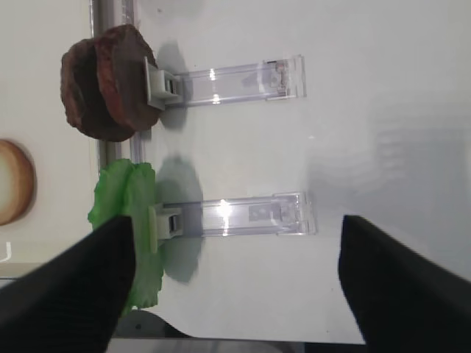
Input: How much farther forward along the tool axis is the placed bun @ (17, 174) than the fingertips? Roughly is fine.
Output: ~24 cm
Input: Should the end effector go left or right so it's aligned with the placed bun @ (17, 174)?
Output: left
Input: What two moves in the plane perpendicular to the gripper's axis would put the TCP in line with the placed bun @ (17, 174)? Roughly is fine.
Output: left 23 cm; down 8 cm
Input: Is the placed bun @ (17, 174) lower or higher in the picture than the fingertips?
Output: higher
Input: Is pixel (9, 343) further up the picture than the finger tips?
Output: no
